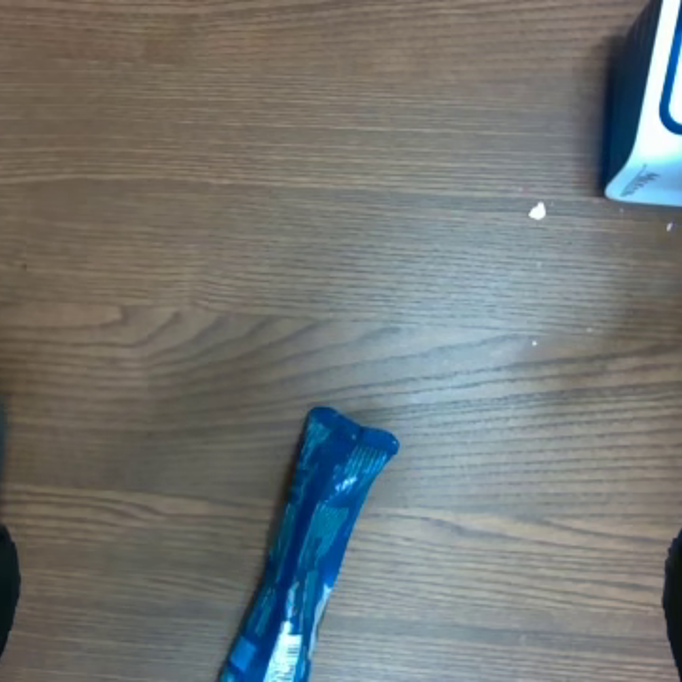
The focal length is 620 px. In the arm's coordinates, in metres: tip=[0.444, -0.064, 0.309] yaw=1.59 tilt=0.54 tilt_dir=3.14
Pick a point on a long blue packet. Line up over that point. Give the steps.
Long blue packet: at (349, 451)
Where the gripper would land: (324, 438)
Error right in the picture ~ 0.016 m
Error up in the picture ~ -0.008 m
Picture right, in the arm's axes = (cos(yaw), sin(yaw)) = (cos(1.59), sin(1.59)) = (-0.019, 1.000)
Picture up, in the arm's axes = (-sin(yaw), cos(yaw)) = (-1.000, -0.019)
Move = error right * picture right + error up * picture up = 0.016 * (-0.019, 1.000) + (-0.008) * (-1.000, -0.019) = (0.008, 0.016) m
Goal = tip + move = (0.444, -0.064) + (0.008, 0.016) = (0.452, -0.048) m
Distance to move = sqrt(0.008**2 + 0.016**2) = 0.018 m
Lined up already (within 0.02 m)? 0.018 < 0.02, so yes
